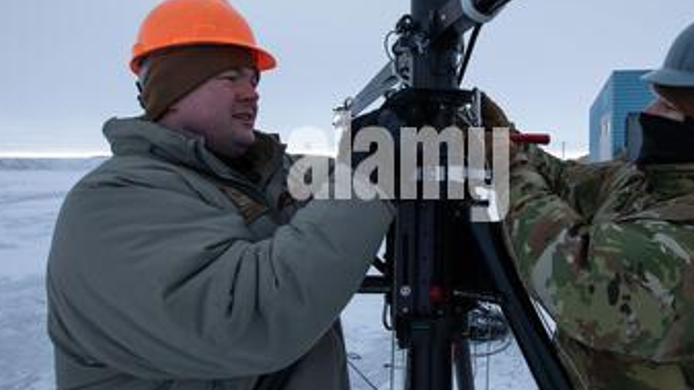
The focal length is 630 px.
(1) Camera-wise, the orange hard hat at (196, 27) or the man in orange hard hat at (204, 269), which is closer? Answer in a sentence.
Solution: Checking the orange hard hat at (196, 27) against the man in orange hard hat at (204, 269), the one with less depth is the man in orange hard hat.
